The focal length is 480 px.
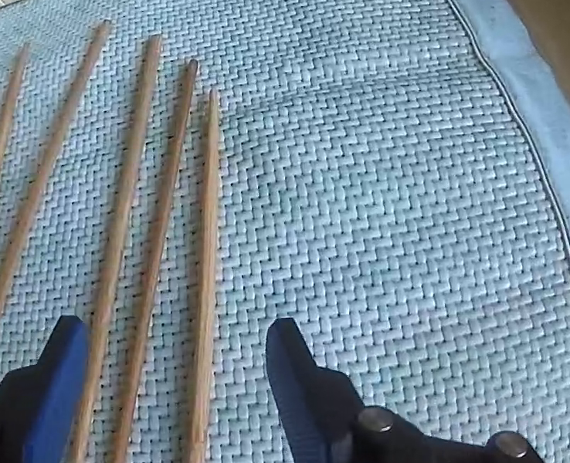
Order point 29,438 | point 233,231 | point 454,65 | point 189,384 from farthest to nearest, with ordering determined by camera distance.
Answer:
point 454,65 → point 233,231 → point 189,384 → point 29,438

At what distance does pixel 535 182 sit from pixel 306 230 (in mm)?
112

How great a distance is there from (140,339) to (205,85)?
134 millimetres

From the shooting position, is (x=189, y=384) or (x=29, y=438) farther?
(x=189, y=384)

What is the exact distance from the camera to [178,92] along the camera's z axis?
0.772 feet

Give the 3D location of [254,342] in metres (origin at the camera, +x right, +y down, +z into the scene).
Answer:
(-0.011, 0.043, 0.184)

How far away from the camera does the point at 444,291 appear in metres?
0.19

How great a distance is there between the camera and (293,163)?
211mm

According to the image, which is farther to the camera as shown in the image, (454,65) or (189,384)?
(454,65)

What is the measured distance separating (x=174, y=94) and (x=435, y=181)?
138mm

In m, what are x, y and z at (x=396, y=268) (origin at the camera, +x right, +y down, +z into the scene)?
(0.046, 0.015, 0.192)

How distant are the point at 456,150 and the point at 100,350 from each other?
0.18m

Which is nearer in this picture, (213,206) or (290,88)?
(213,206)

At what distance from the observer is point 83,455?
0.548 ft

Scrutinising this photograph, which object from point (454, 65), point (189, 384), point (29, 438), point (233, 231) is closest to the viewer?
point (29, 438)

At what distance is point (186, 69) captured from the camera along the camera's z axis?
0.24 meters

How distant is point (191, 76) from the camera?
0.23 meters

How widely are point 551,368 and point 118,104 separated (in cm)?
24.7

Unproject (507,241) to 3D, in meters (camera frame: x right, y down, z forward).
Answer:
(0.098, 0.005, 0.191)

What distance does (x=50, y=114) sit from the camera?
0.24 m

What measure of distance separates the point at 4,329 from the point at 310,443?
174 mm

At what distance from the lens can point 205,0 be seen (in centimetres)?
26.4

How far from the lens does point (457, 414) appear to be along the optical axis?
167 mm
